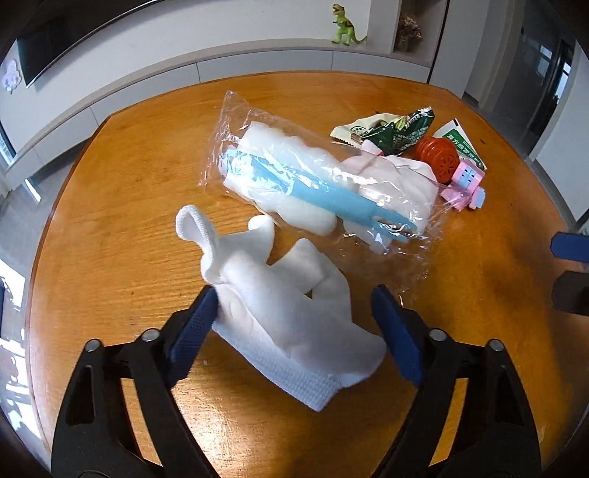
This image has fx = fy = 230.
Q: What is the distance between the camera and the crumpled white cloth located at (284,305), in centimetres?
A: 9.2 cm
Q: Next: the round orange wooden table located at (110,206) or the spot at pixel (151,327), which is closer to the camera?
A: the spot at pixel (151,327)
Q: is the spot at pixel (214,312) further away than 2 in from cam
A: yes
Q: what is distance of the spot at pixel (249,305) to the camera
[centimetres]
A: 9.6 cm
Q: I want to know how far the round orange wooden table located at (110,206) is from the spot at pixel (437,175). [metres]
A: 0.302 m
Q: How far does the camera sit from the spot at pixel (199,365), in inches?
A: 4.1 in
